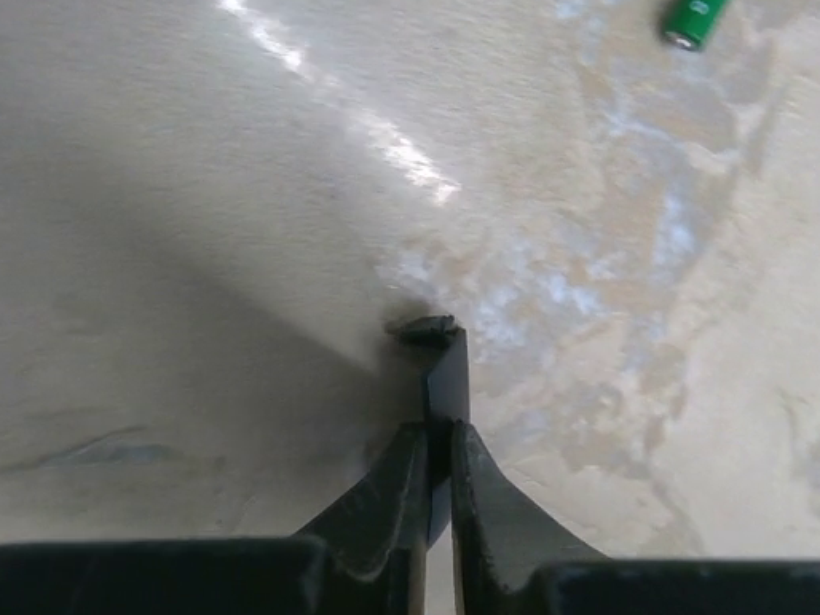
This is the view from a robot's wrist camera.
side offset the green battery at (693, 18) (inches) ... 2.2 to the right
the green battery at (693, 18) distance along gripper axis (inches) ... 2.5
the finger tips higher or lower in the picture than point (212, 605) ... higher
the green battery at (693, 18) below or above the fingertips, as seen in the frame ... above
